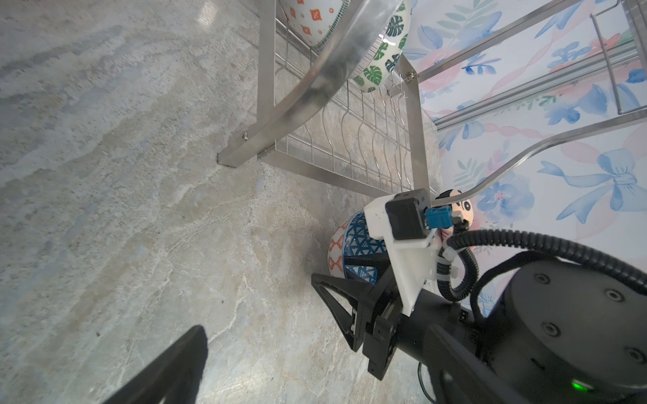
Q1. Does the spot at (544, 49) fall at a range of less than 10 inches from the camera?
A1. no

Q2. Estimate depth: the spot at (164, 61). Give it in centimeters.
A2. Roughly 20.3 centimeters from the viewpoint.

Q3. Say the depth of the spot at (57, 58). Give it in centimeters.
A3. 15.6 centimeters from the camera.

